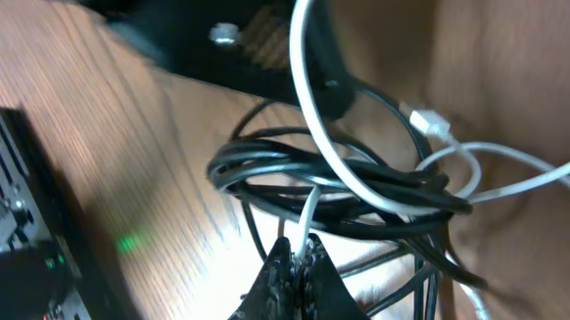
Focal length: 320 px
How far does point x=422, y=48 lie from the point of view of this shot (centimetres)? Looking through the camera, point x=422, y=48 is about 18.2 cm away.
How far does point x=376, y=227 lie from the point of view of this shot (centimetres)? Looking through the camera, point x=376, y=227 is about 10.8 cm away.
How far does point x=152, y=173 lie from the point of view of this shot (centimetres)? Looking through the camera, point x=152, y=173 is about 27.2 cm away.
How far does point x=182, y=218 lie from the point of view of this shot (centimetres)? Looking through the camera, point x=182, y=218 is about 25.5 cm away.
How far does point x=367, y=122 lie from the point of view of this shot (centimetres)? Looking through the camera, point x=367, y=122 is about 19.5 cm away.
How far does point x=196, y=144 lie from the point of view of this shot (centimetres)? Looking through the camera, point x=196, y=144 is about 25.3 cm away.
